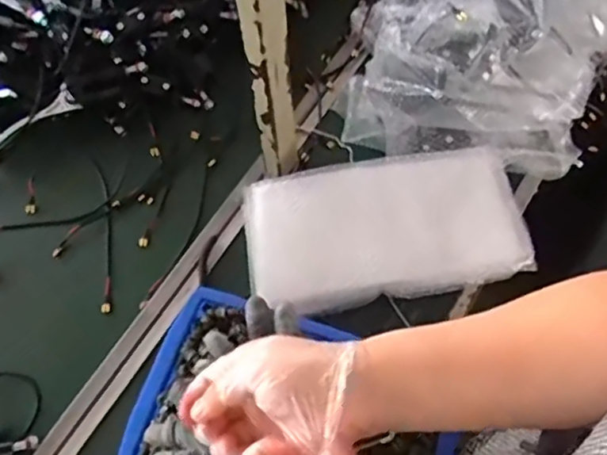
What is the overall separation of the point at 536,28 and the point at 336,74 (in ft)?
0.896

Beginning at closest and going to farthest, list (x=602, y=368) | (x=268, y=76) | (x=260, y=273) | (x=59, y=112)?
(x=602, y=368), (x=268, y=76), (x=260, y=273), (x=59, y=112)

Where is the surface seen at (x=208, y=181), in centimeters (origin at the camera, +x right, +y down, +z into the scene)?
(-12.6, -6.0, 81.0)

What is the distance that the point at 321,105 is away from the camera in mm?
851

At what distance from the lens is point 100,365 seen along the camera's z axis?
71.0 centimetres

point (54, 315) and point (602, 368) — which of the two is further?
point (54, 315)

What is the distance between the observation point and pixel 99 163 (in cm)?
82.0

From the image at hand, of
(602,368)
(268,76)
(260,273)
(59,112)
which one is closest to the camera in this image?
(602,368)

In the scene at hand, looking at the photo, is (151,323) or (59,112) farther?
(59,112)

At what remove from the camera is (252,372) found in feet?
1.229

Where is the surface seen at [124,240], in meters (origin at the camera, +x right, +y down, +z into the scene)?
(-0.227, 0.017, 0.778)

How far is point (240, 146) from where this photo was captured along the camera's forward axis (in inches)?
32.74

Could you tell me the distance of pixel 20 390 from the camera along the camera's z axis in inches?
27.37

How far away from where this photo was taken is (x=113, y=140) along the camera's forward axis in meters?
0.828

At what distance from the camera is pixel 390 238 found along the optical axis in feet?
2.345

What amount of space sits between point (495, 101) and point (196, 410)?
1.796ft

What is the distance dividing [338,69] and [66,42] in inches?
14.29

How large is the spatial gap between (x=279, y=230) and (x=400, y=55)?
250 millimetres

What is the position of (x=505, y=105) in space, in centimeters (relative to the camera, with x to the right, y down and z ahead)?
(24.9, -15.1, 75.7)

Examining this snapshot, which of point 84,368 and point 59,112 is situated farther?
point 59,112

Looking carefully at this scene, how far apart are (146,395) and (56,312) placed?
0.202m

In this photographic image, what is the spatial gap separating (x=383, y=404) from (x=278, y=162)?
430 mm

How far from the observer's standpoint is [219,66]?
86.6 cm
